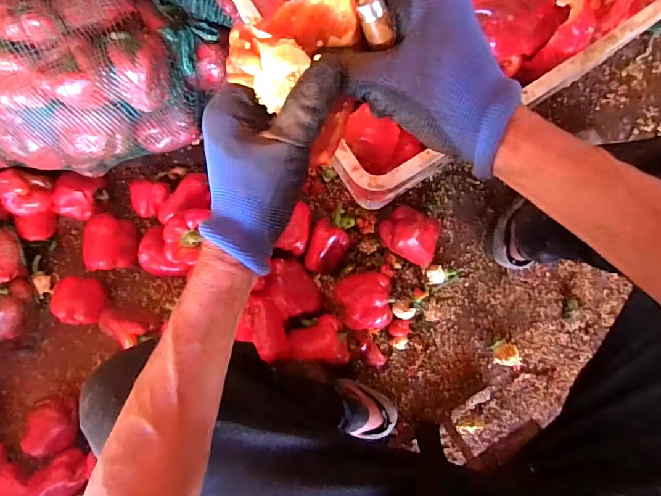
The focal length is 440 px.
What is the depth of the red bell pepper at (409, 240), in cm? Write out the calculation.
Edge pixels: (380, 221), (435, 252)
Real size ≈ 10.9 cm
Apparent size = √((435 - 380)² + (252 - 221)²) = 63 px
Distance from the camera = focal length × real size / apparent size = 440 × 10.9 / 63 = 76.1 cm
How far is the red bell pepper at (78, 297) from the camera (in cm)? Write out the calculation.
Edge pixels: (49, 300), (108, 300)
Real size ≈ 11.4 cm
Apparent size = 108 - 49 = 59 px
Distance from the camera = focal length × real size / apparent size = 440 × 11.4 / 59 = 85.0 cm
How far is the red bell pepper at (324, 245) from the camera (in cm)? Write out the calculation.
Edge pixels: (337, 226), (313, 272)
Real size ≈ 9.2 cm
Apparent size = √((337 - 313)² + (272 - 226)²) = 52 px
Distance from the camera = focal length × real size / apparent size = 440 × 9.2 / 52 = 77.8 cm
